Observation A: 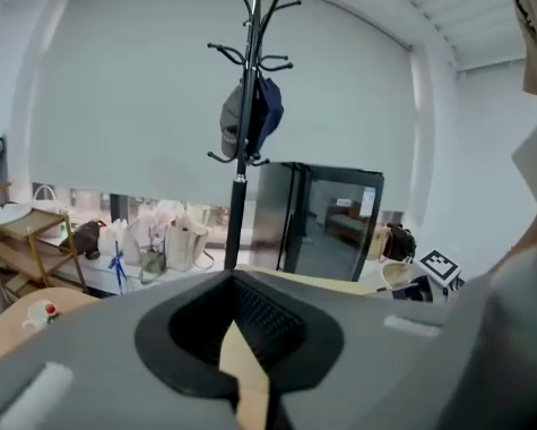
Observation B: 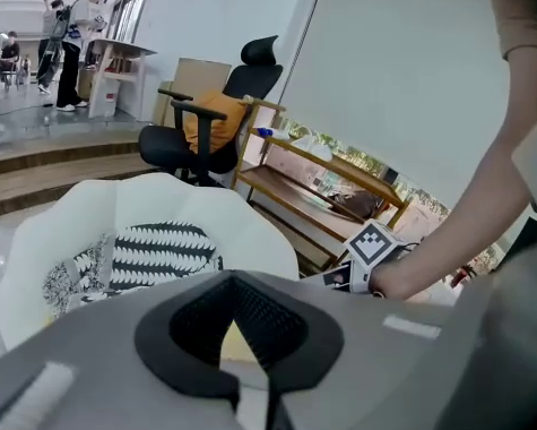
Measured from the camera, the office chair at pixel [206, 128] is 61.3 cm away.
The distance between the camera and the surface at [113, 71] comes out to 86.3 cm.
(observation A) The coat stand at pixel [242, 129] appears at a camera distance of 48.8 cm.
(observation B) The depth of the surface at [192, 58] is 99.3 cm.
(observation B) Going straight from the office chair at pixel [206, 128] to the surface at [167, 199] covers 34.2 cm.
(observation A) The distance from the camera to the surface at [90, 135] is 65.8 cm.
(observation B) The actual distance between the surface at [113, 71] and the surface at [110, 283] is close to 196.5 cm.
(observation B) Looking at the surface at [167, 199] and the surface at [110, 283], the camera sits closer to the surface at [110, 283].
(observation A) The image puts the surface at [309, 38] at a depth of 87.6 cm.
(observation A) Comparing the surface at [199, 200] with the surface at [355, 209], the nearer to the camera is the surface at [355, 209].
